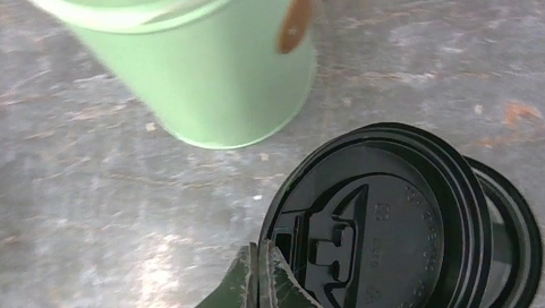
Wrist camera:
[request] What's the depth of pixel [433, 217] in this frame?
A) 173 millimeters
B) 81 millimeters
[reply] A)
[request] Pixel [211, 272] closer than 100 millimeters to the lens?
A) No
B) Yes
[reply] A)
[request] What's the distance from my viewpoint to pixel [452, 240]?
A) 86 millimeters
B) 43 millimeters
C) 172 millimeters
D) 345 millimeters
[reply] C)
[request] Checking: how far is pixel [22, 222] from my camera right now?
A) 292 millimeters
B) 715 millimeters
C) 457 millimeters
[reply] A)
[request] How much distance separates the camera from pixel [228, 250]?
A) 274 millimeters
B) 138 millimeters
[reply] A)
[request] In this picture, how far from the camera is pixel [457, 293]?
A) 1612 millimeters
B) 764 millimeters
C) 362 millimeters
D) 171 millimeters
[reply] D)
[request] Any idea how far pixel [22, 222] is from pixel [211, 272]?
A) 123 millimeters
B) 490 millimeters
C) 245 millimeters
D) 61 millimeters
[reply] A)
